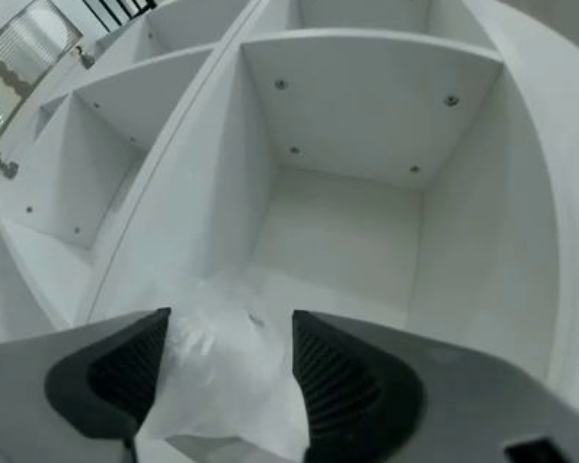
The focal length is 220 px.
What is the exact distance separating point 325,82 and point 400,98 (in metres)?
0.085

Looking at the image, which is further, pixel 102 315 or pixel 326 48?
pixel 326 48

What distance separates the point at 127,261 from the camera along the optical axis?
12.6 cm

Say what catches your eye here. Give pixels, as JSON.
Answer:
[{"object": "pack", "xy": [224, 389]}]

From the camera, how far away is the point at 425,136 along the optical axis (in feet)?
0.843

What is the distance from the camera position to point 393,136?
275 millimetres

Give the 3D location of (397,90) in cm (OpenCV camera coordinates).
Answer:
(12.4, -14.3, 20.9)

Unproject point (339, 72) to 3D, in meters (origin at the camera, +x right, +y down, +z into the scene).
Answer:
(0.062, -0.164, 0.204)

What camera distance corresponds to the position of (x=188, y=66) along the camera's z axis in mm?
220

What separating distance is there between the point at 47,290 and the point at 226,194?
0.706 ft

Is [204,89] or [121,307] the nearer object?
[121,307]

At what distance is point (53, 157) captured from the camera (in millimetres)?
270

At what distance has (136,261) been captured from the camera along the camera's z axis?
13.2 cm

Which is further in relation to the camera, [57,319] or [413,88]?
[413,88]

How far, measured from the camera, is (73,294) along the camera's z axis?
0.156 meters

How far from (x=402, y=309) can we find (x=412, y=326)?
38mm

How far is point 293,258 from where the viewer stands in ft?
1.181

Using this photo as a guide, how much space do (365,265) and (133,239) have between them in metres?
0.317
